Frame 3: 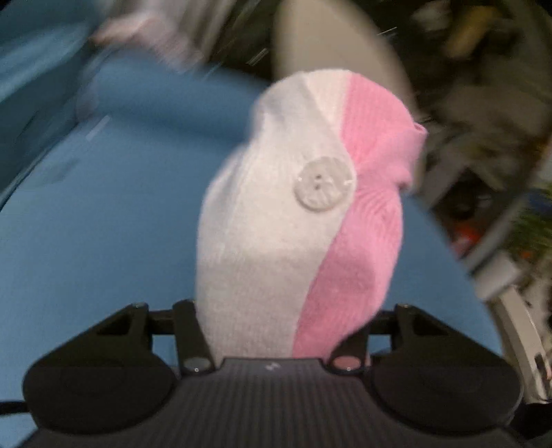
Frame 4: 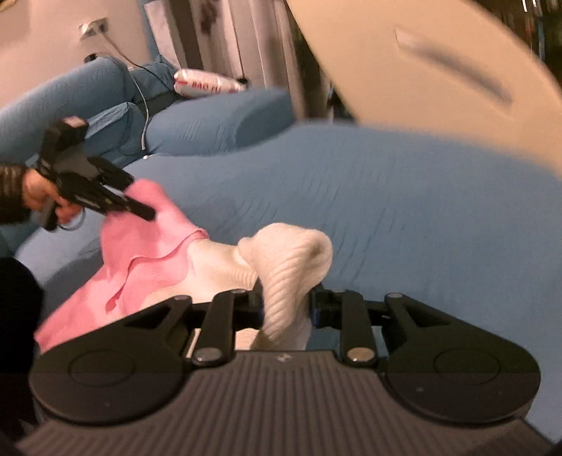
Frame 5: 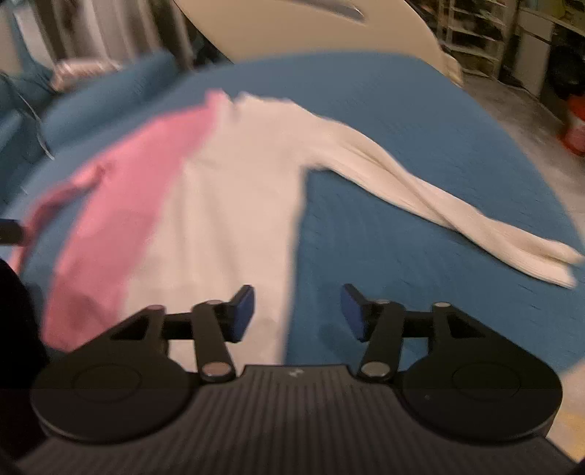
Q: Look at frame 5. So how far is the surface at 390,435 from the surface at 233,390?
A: 3.4 cm
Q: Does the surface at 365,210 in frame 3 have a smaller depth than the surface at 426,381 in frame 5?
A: no
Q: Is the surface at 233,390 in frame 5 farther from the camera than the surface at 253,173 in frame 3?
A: no
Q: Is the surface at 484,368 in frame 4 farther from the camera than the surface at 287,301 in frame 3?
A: no
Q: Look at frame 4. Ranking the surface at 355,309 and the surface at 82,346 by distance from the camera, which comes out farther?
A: the surface at 355,309
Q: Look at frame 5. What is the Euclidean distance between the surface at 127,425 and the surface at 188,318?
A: 5.2 cm
